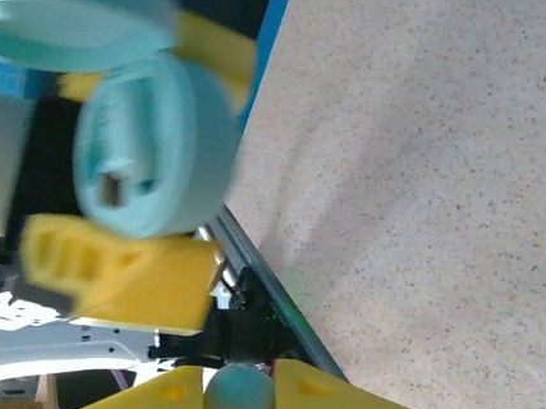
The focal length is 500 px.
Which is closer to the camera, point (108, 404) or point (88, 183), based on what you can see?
point (108, 404)

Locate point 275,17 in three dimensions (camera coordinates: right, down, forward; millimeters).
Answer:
(3, -256, 685)

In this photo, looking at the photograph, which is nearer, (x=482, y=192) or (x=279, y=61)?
(x=482, y=192)

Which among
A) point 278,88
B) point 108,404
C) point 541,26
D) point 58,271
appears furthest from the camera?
point 278,88

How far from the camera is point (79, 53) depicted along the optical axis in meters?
0.107

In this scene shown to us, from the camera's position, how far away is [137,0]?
8.7 cm

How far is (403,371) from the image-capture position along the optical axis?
0.415m

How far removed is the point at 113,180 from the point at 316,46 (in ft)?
1.672

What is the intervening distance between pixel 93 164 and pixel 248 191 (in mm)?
556

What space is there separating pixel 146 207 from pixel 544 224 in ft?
1.003

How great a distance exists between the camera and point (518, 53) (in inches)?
14.28

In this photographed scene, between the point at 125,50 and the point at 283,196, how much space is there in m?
0.507

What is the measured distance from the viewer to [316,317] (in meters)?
0.523

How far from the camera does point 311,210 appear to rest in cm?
55.4

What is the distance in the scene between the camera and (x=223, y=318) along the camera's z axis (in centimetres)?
53.3

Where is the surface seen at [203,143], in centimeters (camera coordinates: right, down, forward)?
(-1.3, -1.2, 9.5)

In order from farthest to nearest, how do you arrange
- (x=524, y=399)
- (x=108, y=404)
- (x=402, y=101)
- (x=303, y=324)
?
(x=303, y=324) → (x=402, y=101) → (x=524, y=399) → (x=108, y=404)

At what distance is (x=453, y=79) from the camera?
16.10 inches

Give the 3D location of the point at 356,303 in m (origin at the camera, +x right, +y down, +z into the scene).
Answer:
(0.077, 0.092, 0.475)

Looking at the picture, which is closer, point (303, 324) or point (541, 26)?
point (541, 26)

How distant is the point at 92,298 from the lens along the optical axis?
0.115 m

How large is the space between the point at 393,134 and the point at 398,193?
0.182 feet

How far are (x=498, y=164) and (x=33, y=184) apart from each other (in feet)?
1.035
